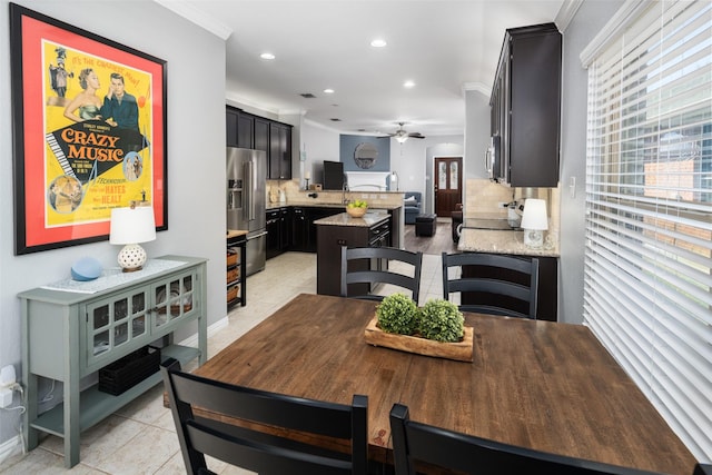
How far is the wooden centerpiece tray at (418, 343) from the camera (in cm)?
137.4
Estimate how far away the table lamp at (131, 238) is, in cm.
243.0
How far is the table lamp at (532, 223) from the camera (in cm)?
315.2
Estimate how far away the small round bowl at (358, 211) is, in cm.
509.0
